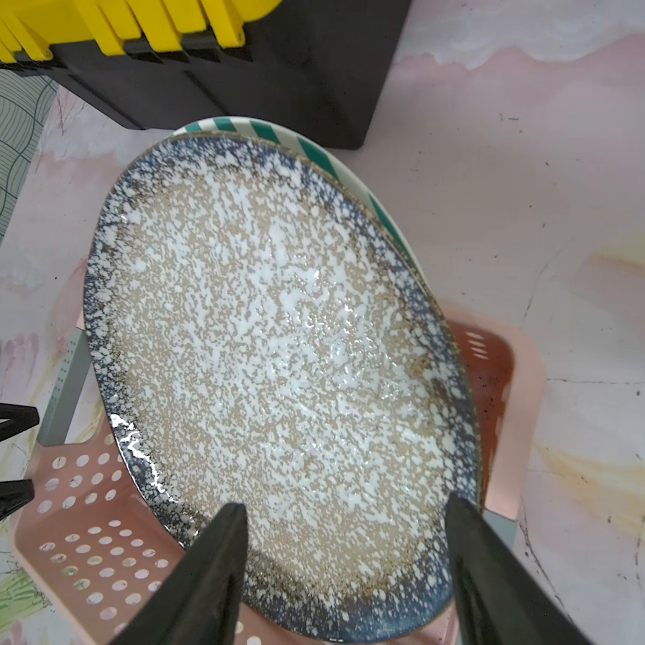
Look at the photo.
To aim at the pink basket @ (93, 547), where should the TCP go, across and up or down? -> left by 17.9 cm, then down by 16.6 cm
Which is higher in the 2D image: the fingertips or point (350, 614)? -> the fingertips
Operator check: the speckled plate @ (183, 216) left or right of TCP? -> left
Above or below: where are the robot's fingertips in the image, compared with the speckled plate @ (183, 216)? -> below
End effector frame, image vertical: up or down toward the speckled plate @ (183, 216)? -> up
